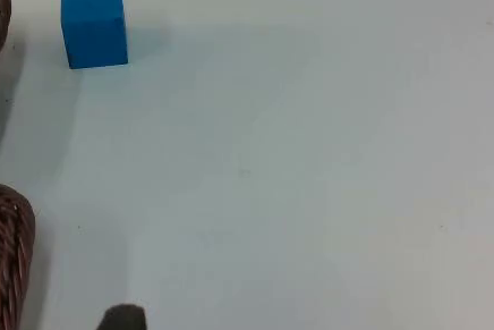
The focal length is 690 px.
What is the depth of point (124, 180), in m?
0.49
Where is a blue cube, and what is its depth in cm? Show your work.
Position in the image: (94, 23)
Endpoints: (61, 27), (125, 21)
Size in the image = √((125 − 61)² + (27 − 21)²) = 64 px
Actual size ≈ 5.0 cm
Depth = focal length × actual size ÷ size in the image = 690 × 5.0 ÷ 64 = 53.9 cm
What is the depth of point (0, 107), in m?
0.55
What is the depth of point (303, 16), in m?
0.61
